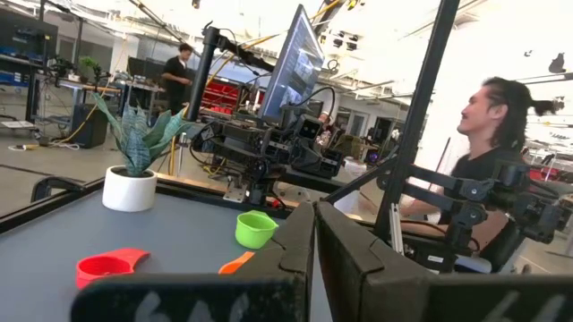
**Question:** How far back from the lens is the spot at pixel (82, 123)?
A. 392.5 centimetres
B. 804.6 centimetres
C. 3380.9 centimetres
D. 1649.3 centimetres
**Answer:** A

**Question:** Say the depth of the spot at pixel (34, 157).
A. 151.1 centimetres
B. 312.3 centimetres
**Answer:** B

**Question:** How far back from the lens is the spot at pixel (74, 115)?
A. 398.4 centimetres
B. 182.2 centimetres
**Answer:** A

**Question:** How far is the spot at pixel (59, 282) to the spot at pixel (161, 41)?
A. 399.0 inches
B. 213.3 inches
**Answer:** B

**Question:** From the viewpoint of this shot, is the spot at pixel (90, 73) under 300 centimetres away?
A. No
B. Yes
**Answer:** A

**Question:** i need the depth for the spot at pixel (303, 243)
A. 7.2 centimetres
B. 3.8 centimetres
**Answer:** A

